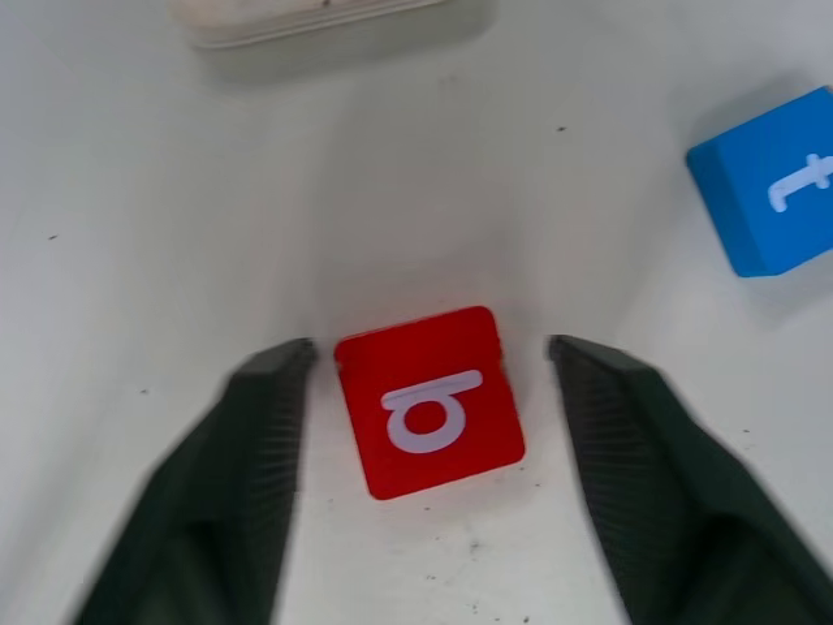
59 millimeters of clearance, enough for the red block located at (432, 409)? Yep
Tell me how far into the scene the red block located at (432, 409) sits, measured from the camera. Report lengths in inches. 4 inches or so.
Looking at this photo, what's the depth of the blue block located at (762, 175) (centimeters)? Maybe 10 centimeters.
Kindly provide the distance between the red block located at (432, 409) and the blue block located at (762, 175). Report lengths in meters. I get 0.08 meters.
